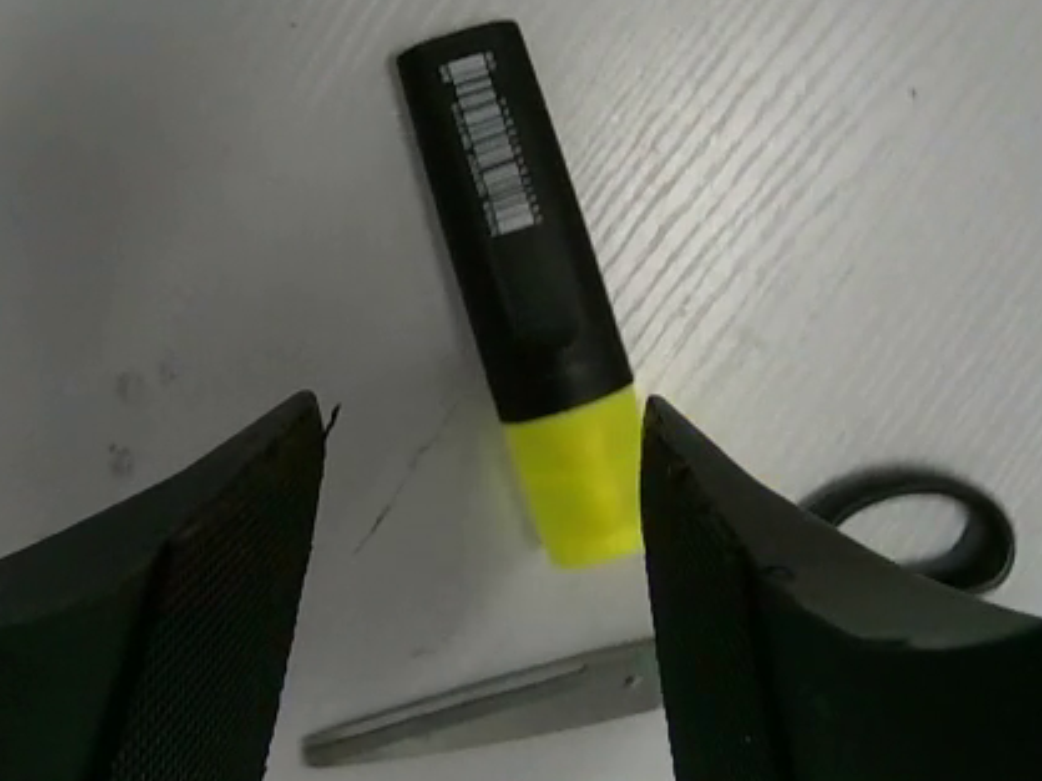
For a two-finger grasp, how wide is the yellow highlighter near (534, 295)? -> Roughly 2.6 centimetres.
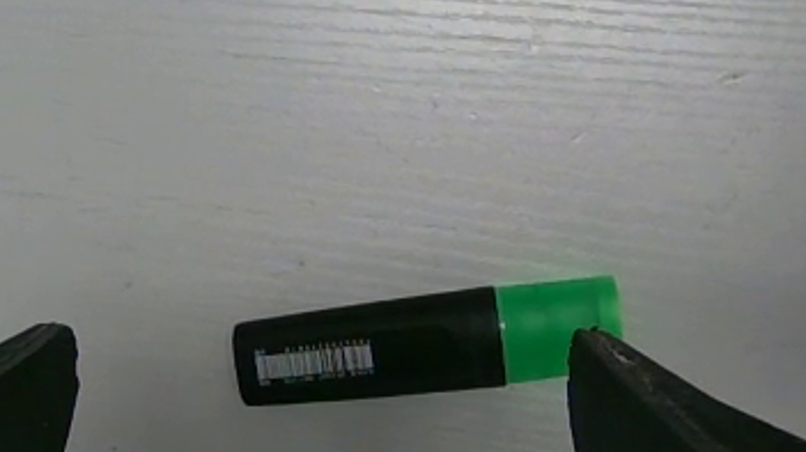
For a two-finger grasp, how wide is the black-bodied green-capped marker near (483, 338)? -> Roughly 2.5 centimetres.
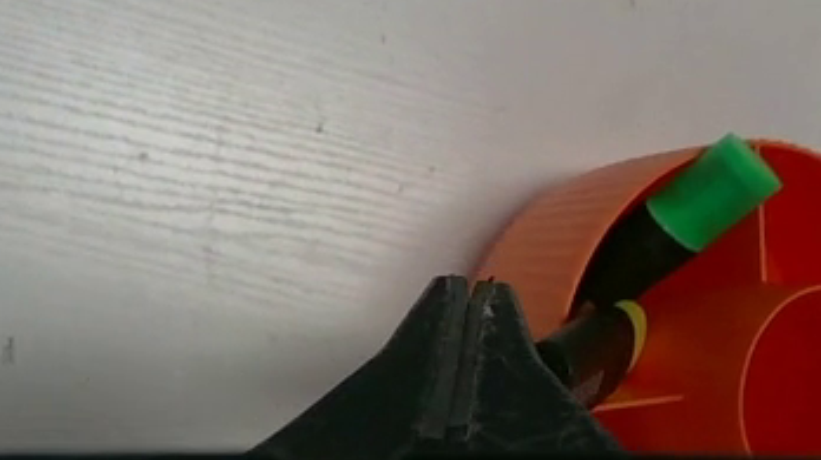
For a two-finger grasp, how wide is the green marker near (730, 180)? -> Roughly 2.1 centimetres.
